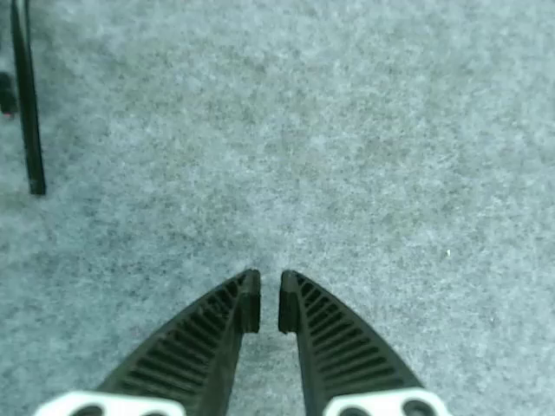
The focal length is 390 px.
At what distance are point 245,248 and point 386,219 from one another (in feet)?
0.17

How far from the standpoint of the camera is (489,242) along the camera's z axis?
0.457ft

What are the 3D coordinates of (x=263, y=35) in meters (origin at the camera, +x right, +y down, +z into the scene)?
(-0.009, -0.064, 0.143)

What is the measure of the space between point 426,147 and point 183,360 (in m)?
0.11

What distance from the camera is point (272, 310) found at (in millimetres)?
132

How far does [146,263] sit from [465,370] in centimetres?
11.4

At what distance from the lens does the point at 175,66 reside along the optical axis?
0.464ft

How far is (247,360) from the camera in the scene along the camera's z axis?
129mm

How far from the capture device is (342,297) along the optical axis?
0.444 feet

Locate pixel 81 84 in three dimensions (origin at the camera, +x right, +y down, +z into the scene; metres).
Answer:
(-0.073, -0.044, 0.140)

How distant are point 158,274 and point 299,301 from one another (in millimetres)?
54

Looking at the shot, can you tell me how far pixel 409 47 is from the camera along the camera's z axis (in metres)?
0.15

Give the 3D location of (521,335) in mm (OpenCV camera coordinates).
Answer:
(81, 44, 135)

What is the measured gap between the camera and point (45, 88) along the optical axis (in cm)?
13.9

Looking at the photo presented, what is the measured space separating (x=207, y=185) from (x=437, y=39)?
0.10m

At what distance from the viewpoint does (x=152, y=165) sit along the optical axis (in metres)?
0.14

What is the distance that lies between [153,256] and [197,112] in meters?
0.05

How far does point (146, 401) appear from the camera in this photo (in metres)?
0.07
